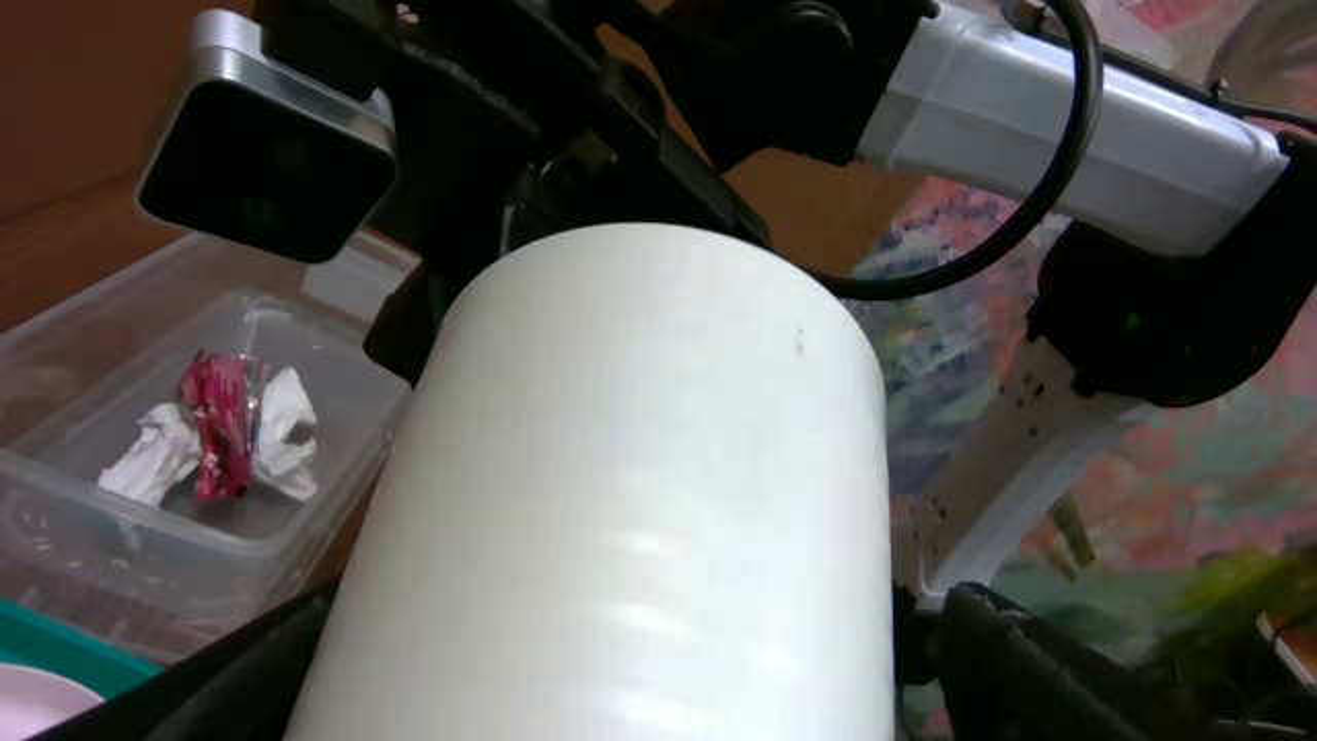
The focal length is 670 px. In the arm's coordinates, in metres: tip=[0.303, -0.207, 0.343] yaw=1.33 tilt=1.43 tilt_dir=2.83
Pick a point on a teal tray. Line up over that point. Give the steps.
Teal tray: pixel (48, 647)
Going straight down, the gripper lands at: (652, 609)
Gap right in the image ≈ -0.180 m
Gap up in the image ≈ 0.137 m (as if seen from straight overhead; perspective puts the point's pixel below the landing spot)
Image right, in the arm's axes = (cos(yaw), sin(yaw)) = (cos(1.33), sin(1.33)) = (0.238, 0.971)
Image up, in the arm's axes = (-sin(yaw), cos(yaw)) = (-0.971, 0.238)
Move = gap right · image right + gap up · image up = -0.180 · (0.238, 0.971) + 0.137 · (-0.971, 0.238) = (-0.176, -0.142) m
Target = tip + move = (0.303, -0.207) + (-0.176, -0.142) = (0.127, -0.349) m
Length of the move = √((-0.176)² + (-0.142)²) = 0.226 m
Lined up before the move (within 0.02 m)? 0.226 ≥ 0.02, so no
